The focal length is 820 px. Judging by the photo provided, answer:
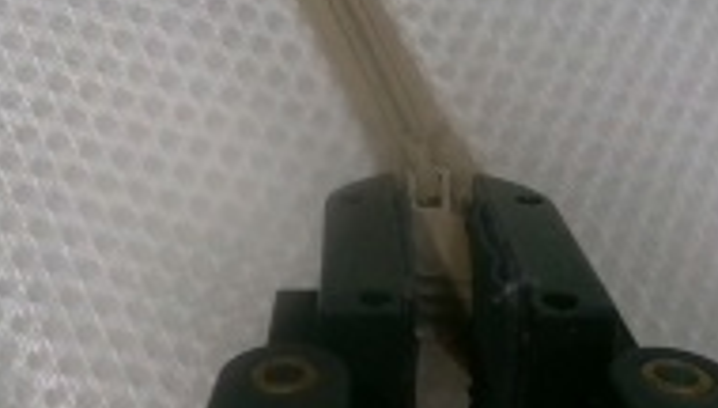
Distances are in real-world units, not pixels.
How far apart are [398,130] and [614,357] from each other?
0.181 feet

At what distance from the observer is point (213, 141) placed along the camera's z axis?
120mm

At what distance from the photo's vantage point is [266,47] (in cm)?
12.7

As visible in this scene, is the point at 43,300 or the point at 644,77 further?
the point at 644,77

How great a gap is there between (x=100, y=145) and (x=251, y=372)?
0.06m

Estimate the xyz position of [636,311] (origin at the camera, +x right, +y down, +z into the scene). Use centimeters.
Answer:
(3.9, 1.5, 11.5)

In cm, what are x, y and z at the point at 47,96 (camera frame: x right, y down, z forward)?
(-4.6, -1.6, 12.1)

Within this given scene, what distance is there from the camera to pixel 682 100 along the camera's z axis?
0.412 feet

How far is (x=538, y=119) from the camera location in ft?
0.41

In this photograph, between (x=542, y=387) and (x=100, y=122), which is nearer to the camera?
(x=542, y=387)

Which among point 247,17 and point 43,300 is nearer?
point 43,300

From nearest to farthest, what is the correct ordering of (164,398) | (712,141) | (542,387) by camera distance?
(542,387), (164,398), (712,141)

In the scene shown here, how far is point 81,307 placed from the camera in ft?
0.35

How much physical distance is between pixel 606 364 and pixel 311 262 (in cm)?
4.9

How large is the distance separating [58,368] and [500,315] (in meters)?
0.06

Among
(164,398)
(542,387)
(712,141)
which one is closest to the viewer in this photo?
(542,387)

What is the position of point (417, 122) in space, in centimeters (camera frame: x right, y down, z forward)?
(0.9, -1.2, 12.2)

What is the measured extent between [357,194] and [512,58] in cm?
4.1

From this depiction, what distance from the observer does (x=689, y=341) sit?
11.1cm

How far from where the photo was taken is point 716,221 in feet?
0.39

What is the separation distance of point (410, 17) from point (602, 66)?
0.03 meters

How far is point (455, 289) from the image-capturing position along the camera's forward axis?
0.10 metres

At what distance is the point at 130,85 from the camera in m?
0.12
